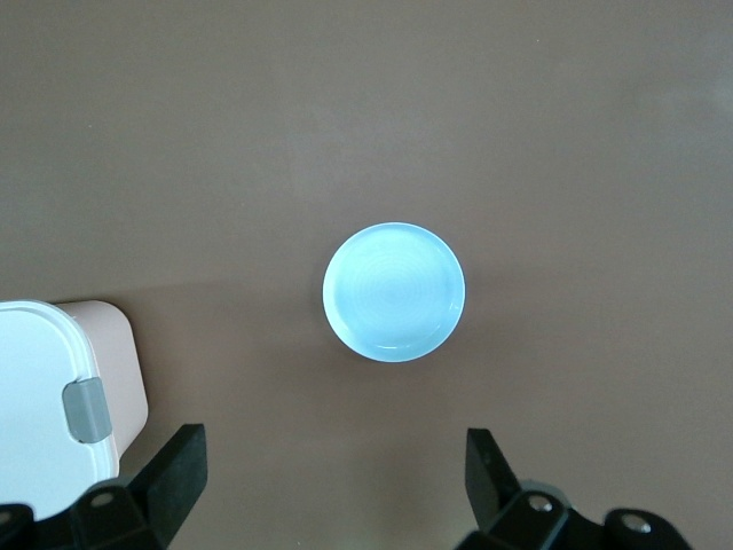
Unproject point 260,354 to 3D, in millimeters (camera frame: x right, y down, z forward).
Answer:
(-148, 106, 601)

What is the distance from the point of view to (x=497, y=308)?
598 mm

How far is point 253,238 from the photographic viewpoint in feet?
1.896

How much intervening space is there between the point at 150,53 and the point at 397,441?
60.1cm

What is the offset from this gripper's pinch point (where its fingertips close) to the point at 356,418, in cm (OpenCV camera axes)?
(-0.7, 13.8, 45.3)

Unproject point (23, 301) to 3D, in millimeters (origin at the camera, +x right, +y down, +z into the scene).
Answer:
(-341, 25, 432)

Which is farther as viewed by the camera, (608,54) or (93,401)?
(608,54)

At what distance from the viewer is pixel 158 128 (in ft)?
1.821

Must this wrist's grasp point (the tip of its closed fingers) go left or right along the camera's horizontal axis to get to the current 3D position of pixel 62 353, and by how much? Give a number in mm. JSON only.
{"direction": "left", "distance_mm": 294}

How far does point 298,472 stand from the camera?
62.6cm

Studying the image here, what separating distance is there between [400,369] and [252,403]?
209 millimetres

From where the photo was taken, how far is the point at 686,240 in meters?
0.589

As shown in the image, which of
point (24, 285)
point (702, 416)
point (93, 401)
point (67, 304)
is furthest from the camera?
point (702, 416)

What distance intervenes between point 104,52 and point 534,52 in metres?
0.533

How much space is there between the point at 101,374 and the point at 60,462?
0.095 m

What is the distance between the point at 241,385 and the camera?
0.606m

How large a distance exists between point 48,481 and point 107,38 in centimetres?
51.1

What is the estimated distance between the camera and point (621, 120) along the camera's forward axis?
0.565 m

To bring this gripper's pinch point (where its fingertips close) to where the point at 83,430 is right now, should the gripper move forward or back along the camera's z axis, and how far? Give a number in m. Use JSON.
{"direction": "forward", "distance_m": 0.280}

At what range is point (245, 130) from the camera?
1.830 feet

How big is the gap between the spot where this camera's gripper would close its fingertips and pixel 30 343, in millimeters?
420

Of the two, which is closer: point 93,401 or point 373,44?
point 93,401

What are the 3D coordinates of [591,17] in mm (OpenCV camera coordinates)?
(277, -323, 547)

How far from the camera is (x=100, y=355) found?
472mm

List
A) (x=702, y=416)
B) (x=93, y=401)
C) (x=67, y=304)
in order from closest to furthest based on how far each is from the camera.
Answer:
(x=93, y=401)
(x=67, y=304)
(x=702, y=416)

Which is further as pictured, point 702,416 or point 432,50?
point 702,416

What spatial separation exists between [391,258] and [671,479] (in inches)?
20.62
